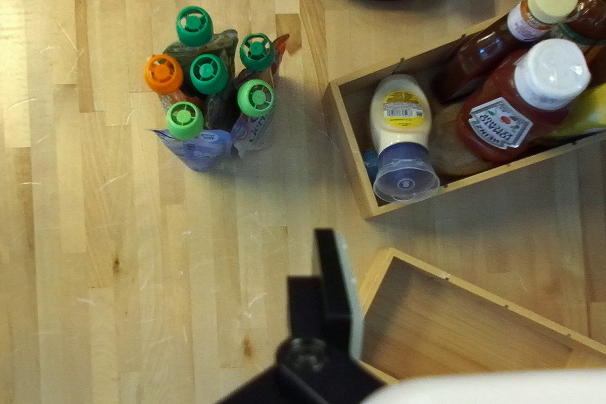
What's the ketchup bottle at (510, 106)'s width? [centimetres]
7.2 cm
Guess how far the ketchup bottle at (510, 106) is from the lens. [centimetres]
49.4 cm
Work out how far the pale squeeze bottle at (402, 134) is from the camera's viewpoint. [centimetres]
55.4 cm
